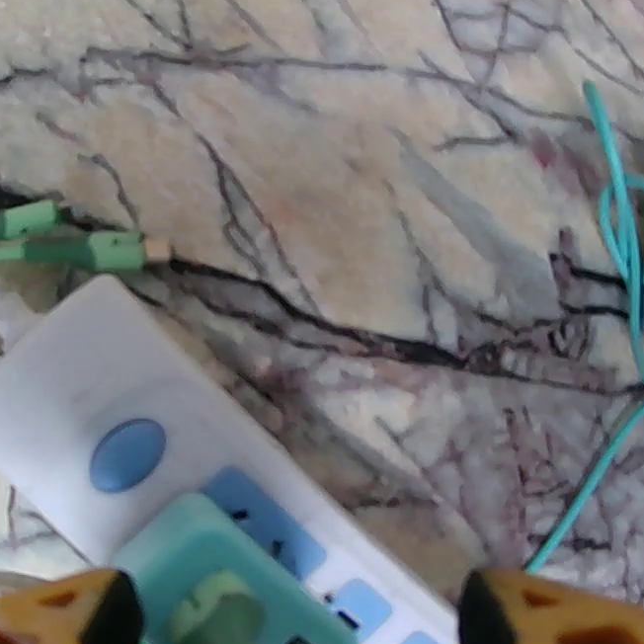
Q1. Should someone behind the camera, looking the same way, grab the power strip with their right or left hand to avoid reaching across their body?
A1. left

Q2. To push the power strip off the nearer of the photo's left and right edges, which side of it do I poke, right or left?
A2. right

